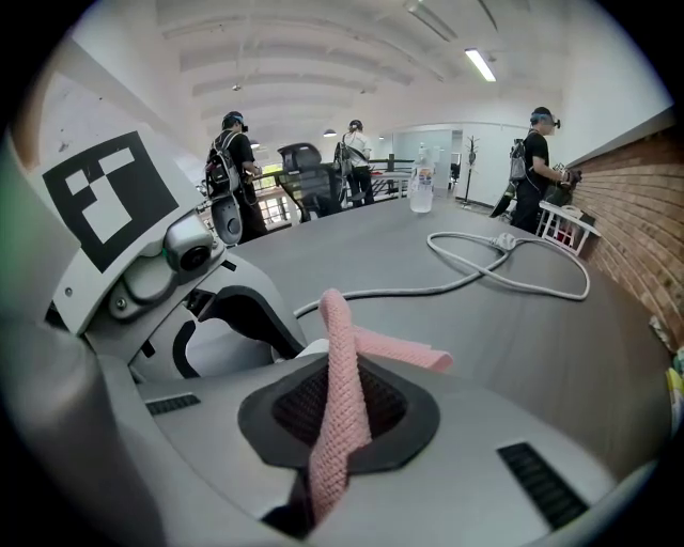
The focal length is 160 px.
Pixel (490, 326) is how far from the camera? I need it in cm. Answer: Approx. 14.0 centimeters
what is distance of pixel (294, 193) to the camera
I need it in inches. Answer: Approx. 47.2 inches
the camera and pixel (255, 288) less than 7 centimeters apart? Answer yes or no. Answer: No
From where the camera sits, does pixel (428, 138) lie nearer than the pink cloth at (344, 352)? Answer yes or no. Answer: No
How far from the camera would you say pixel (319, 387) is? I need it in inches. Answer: Approx. 2.9 inches
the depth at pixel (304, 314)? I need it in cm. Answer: Approx. 18.9 centimeters
